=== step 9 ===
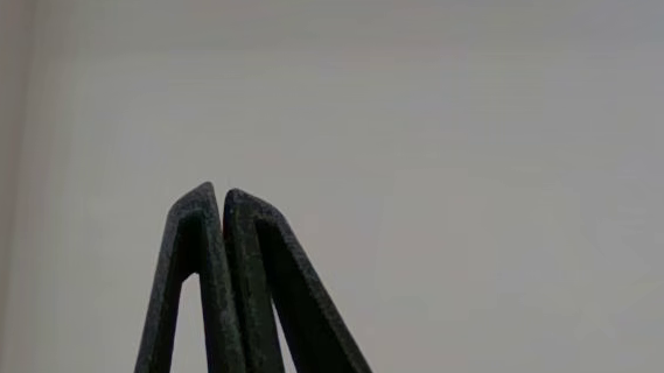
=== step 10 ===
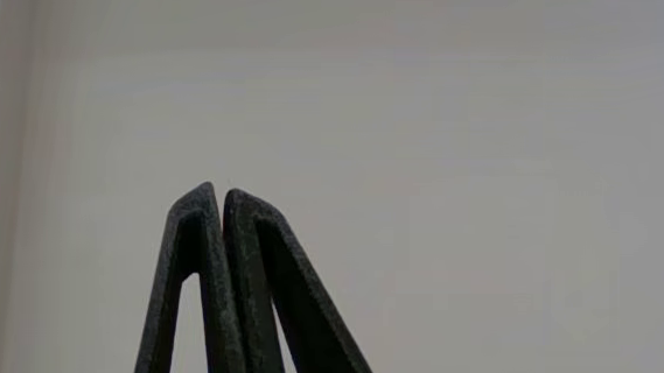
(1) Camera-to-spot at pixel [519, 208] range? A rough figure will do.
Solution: 35 cm
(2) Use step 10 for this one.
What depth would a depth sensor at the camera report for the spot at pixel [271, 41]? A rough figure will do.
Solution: 40 cm
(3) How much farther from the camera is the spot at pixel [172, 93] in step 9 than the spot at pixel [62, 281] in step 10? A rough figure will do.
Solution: 8 cm
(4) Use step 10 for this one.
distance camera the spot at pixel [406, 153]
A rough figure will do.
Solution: 36 cm
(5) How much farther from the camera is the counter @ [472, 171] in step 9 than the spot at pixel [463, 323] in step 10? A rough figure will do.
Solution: 5 cm
